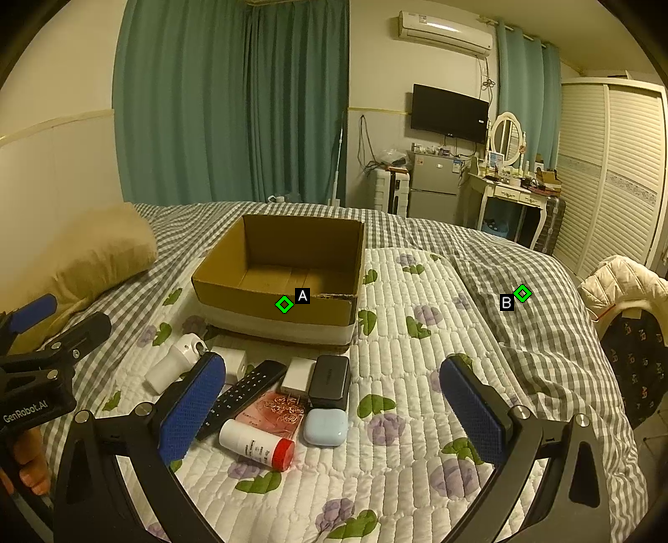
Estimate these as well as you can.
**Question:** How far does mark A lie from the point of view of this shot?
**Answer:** I'd say 29.4 cm.

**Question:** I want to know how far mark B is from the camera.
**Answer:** Somewhere near 32.9 cm.

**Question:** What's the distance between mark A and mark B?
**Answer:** I get 35.7 cm.

